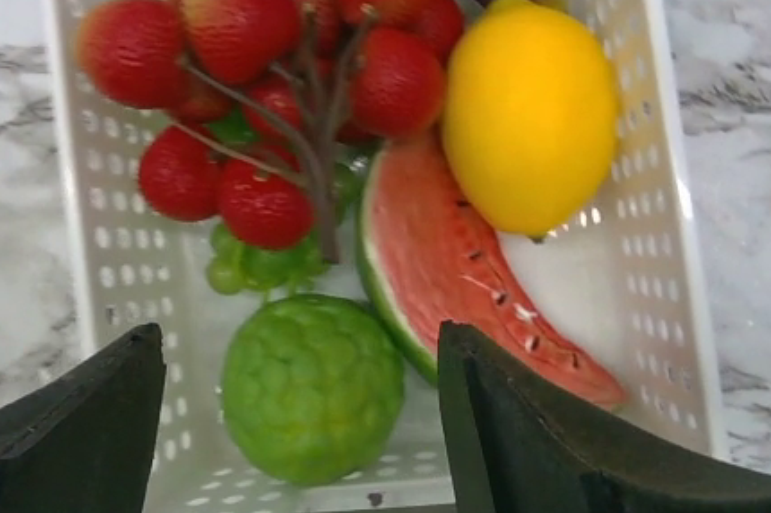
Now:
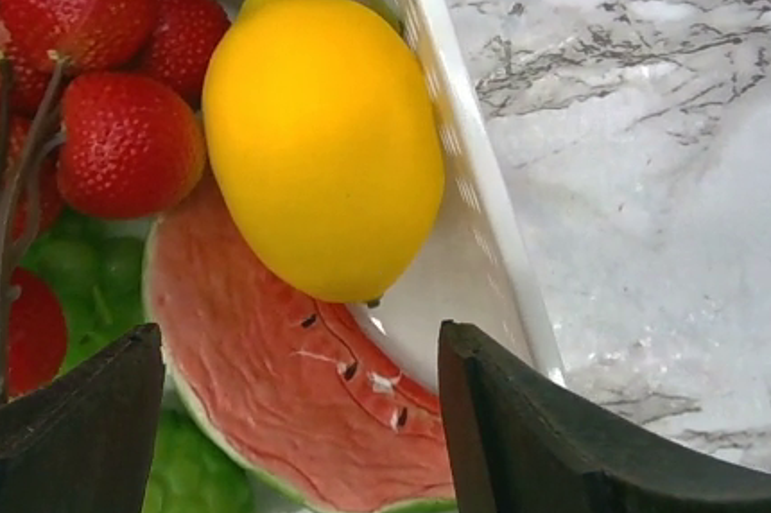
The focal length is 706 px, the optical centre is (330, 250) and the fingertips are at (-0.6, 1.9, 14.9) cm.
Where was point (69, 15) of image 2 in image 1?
out of view
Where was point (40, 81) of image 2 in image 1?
[336, 28]
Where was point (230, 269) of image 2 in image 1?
[425, 203]
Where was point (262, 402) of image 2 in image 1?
[436, 303]
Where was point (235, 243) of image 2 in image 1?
[433, 184]
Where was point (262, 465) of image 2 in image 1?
[431, 348]
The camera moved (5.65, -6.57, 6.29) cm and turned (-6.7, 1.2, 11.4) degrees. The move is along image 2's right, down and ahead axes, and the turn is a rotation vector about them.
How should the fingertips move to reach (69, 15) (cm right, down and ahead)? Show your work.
Match in image 1: out of view, so can't triangulate
Estimated depth ≈ 16.3 cm
Right of the camera = (x - centre x) × depth / focal length = (69 - 330) × 16.3 / 706 = -6.0 cm
Down from the camera = (y - centre y) × depth / focal length = (15 - 250) × 16.3 / 706 = -5.4 cm
Offset = (right, down, depth) - fingertips = (-6.0, -5.4, 16.3) - (-0.6, 1.9, 14.9) = (-5.4, -7.3, 1.4) cm
Would closing now pinch that exact spot? no
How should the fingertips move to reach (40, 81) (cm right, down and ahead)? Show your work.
Match in image 1: (336, 28)
Lens distortion: small
Without the rotation = (336, 28) rotated by (6.7, -1.2, -11.4) degrees = (267, -61)
Parallax in x = 267 - 40 = 227 px
Pixels from centre = 267 - 330 = -63 px
Depth = (focal length × move right - pixels from centre × move ahead) / parallax = (706 × 5.65 - (-63) × 6.29) / 227 = (3988.9 - (-396.27)) / 227 = 4385.17 / 227 = 19.3 cm
Right of the camera = (x - centre x) × depth / focal length = (40 - 330) × 19.3 / 706 = -7.9 cm
Down from the camera = (y - centre y) × depth / focal length = (81 - 250) × 19.3 / 706 = -4.6 cm
Offset = (right, down, depth) - fingertips = (-7.9, -4.6, 19.3) - (-0.6, 1.9, 14.9) = (-7.3, -6.5, 4.4) cm
Would closing now pinch that exact spot? no
